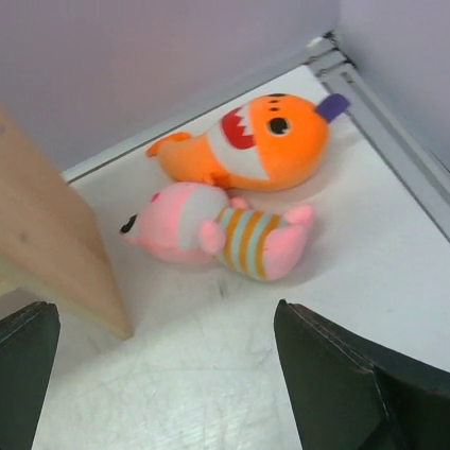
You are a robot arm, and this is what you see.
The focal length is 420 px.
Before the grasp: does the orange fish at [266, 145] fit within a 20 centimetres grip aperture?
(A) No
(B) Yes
(B)

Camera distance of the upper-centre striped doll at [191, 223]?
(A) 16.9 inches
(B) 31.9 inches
(A)

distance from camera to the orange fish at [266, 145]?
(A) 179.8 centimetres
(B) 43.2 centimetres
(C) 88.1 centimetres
(B)

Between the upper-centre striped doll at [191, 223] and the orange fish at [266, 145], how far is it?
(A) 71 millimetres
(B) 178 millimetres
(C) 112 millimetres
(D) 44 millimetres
(C)

